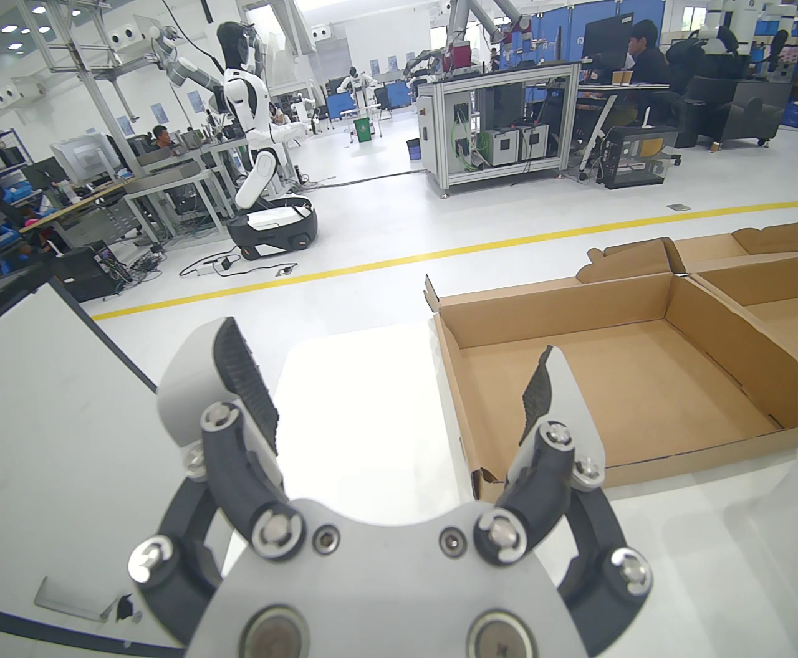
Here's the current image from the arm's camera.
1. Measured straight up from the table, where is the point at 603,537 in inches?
8.6
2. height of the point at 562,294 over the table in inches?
1.8
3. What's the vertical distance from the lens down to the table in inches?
12.1
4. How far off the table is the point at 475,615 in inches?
9.2
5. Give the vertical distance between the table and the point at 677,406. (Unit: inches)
0.0
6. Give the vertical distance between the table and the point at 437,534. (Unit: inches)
9.3
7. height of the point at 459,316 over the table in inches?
1.7
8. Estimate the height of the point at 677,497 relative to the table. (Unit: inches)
0.0
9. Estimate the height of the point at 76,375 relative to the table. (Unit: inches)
3.7
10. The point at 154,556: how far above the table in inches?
9.5
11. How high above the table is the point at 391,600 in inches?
9.4
